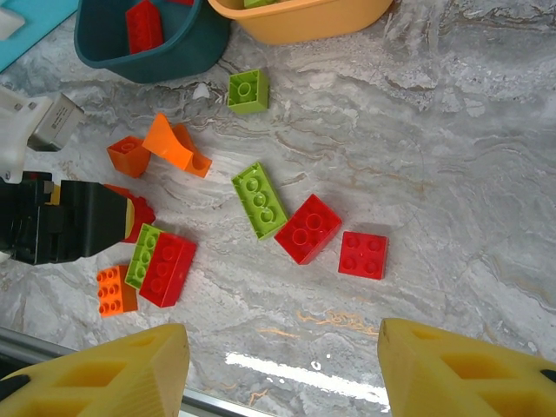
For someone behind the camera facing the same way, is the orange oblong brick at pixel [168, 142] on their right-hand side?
no
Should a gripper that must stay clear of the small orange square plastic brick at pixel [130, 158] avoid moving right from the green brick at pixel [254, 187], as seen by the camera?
no
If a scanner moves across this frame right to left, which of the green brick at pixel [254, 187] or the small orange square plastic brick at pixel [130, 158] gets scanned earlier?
the green brick
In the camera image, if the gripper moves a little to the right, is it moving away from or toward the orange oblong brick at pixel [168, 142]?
away from
